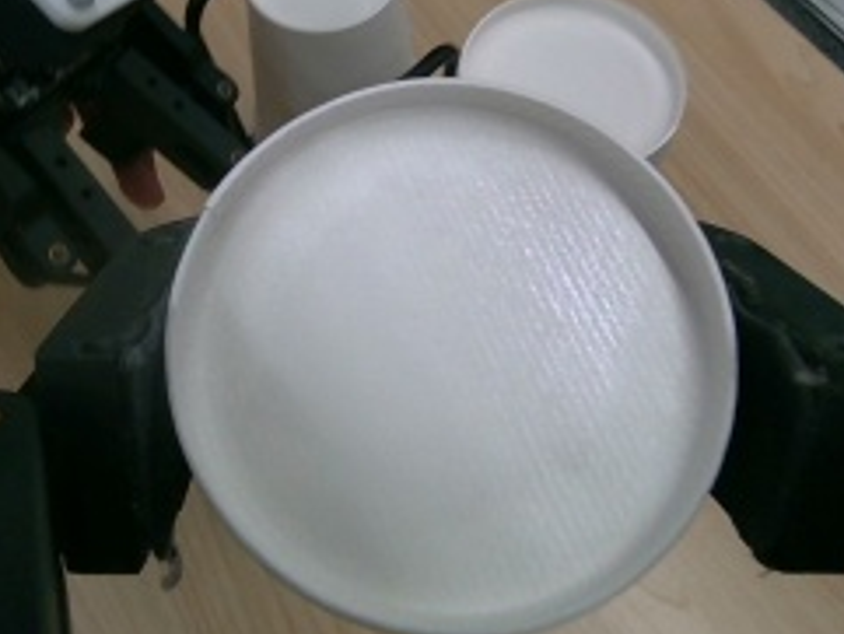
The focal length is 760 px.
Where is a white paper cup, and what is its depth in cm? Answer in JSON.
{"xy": [327, 12], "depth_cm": 25.2}
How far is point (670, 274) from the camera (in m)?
0.075
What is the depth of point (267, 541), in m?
0.070
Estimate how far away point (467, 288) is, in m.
0.075
